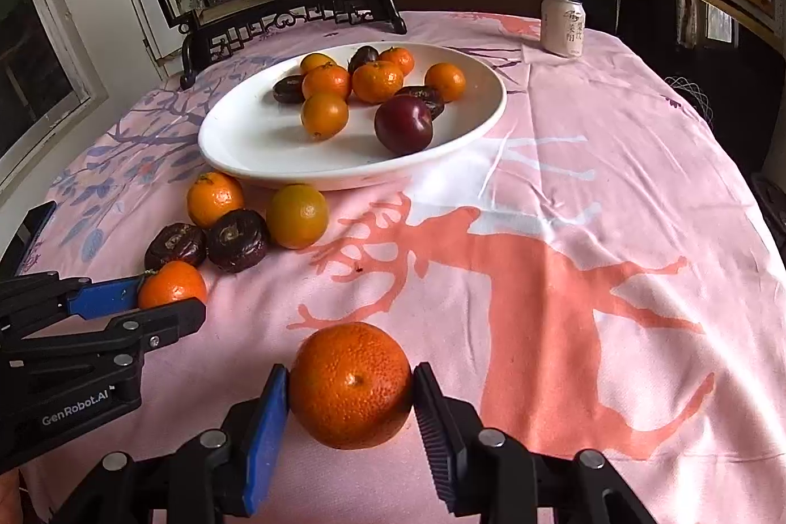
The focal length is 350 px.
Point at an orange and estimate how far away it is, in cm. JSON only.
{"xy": [351, 378], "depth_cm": 10.7}
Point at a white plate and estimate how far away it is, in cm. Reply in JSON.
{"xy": [253, 137], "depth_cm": 28.0}
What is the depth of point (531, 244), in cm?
17.2
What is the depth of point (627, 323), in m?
0.132
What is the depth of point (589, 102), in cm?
25.1
